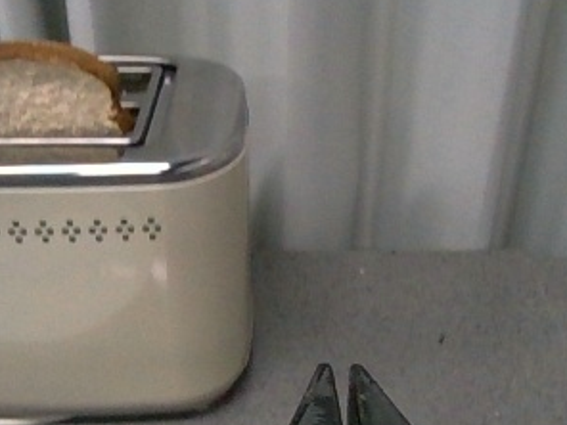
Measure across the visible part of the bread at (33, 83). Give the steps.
Physical size ≈ 4.9 cm
Edge pixels: (33, 41), (33, 136)
Apparent size = 136 - 41 = 95 px
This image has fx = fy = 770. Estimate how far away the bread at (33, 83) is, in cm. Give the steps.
Depth = focal length · physical size / apparent size = 770 · 4.9 / 95 = 39.7 cm
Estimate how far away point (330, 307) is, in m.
0.569
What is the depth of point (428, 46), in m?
0.560
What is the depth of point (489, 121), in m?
0.568
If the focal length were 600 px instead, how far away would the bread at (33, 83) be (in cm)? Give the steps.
Depth = focal length · physical size / apparent size = 600 · 4.9 / 95 = 30.9 cm
